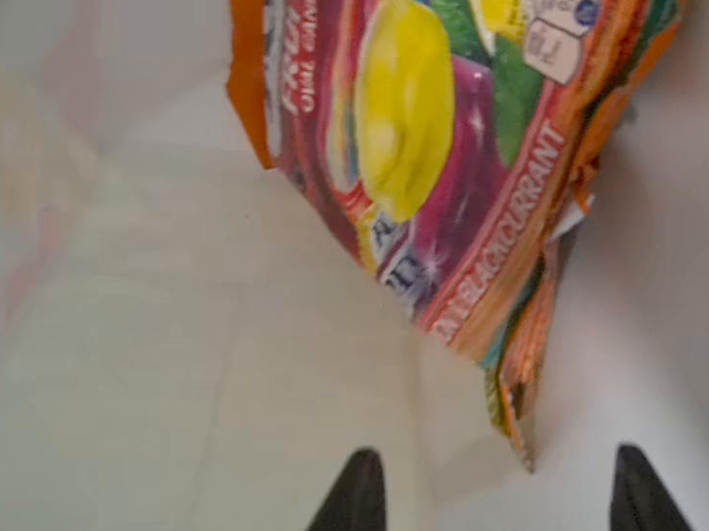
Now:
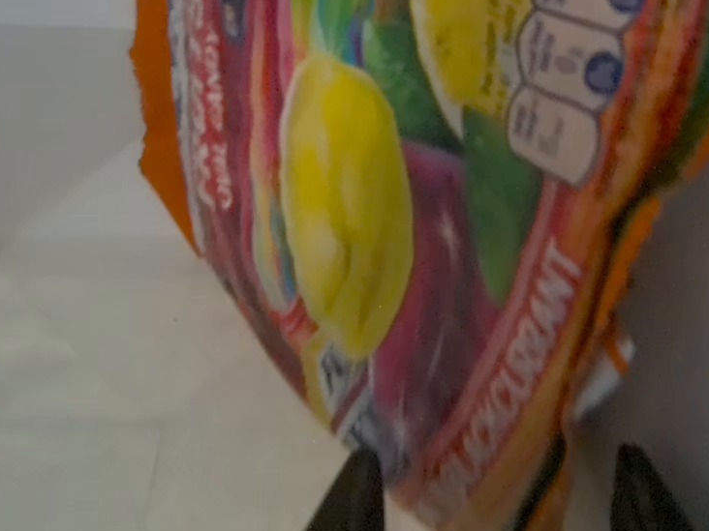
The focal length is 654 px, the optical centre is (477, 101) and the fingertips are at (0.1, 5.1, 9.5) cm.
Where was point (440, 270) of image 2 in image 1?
[469, 149]
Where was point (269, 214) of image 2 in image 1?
[343, 115]
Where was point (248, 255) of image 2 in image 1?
[321, 148]
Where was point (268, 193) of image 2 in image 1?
[344, 99]
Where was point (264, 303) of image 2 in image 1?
[331, 185]
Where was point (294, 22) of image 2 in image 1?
out of view
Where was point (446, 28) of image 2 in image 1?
out of view
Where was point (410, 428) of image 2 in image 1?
[438, 263]
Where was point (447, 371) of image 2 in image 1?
[468, 220]
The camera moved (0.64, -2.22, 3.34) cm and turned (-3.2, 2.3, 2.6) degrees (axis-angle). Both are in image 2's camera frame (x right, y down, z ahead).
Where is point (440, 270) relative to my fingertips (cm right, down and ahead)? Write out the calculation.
Same point in image 1: (469, 149)
Lens distortion: small
Corrected for the turn = (469, 149) rotated by (3.2, -2.3, -2.6) degrees = (444, 113)
Parallax in y = 113 - 270 = -157 px
Pixels from centre = 113 - 101 = 12 px
Depth = (focal length * move down - pixels from centre * move ahead) / parallax = (654 * (-2.22) - 12 * 3.34) / (-157) = (-1451.88 - 40.08) / (-157) = -1491.96 / (-157) = 9.5 cm
Right of the camera ~ -0.6 cm
Down from the camera ~ 2.3 cm
From the fingertips = (right, down, depth) - fingertips = (-0.6, 2.3, 9.5) - (0.1, 5.1, 9.5) = (-0.7, -2.8, 0.0) cm
Would the fingertips close on that exact spot? no
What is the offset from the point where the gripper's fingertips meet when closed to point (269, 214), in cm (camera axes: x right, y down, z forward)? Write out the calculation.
Same point in image 1: (343, 115)
Lens distortion: small
Corrected for the turn = (343, 115) rotated by (3.2, -2.3, -2.6) degrees = (315, 85)
Parallax in y = 85 - 214 = -129 px
Pixels from centre = 85 - 101 = -16 px
Depth = (focal length * move down - pixels from centre * move ahead) / parallax = (654 * (-2.22) - (-16) * 3.34) / (-129) = (-1451.88 - (-53.44)) / (-129) = -1398.44 / (-129) = 10.8 cm
Right of the camera = (x - centre x) * depth / focal length = (269 - 477) * 10.8 / 654 = -3.4 cm
Down from the camera = (y - centre y) * depth / focal length = (214 - 101) * 10.8 / 654 = 1.9 cm
From the fingertips = (right, down, depth) - fingertips = (-3.4, 1.9, 10.8) - (0.1, 5.1, 9.5) = (-3.5, -3.2, 1.3) cm
Would the fingertips close on that exact spot? no
